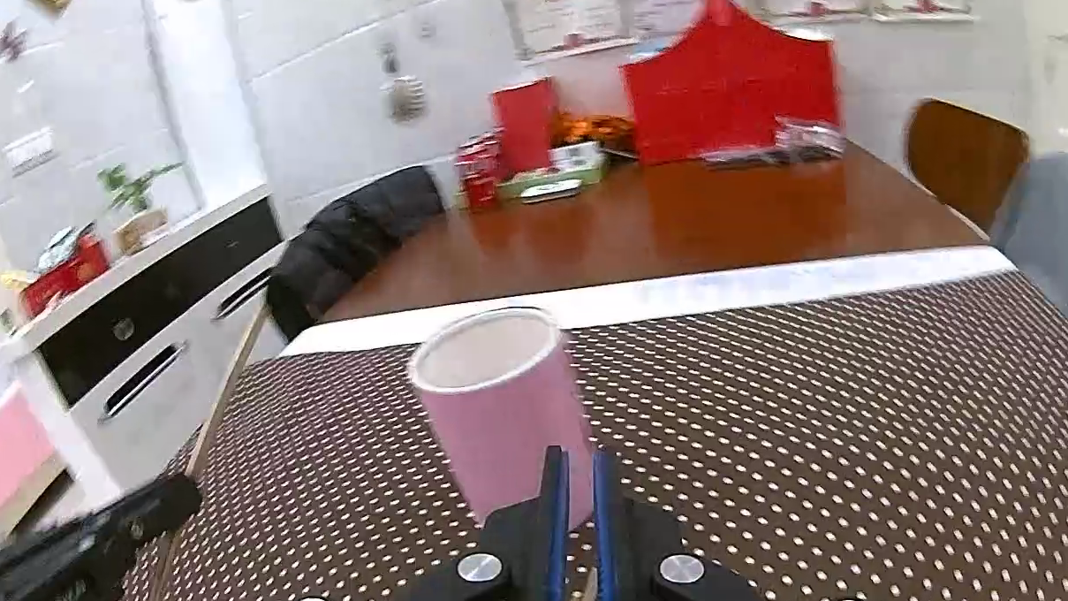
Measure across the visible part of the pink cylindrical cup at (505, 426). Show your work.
True span ≈ 7.2 cm
Edge pixels: (442, 444), (581, 405)
Span in pixels = √((581 − 442)² + (444 − 405)²) = 144 px
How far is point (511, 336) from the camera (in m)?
0.294
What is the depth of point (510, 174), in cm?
111.2
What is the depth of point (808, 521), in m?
0.252
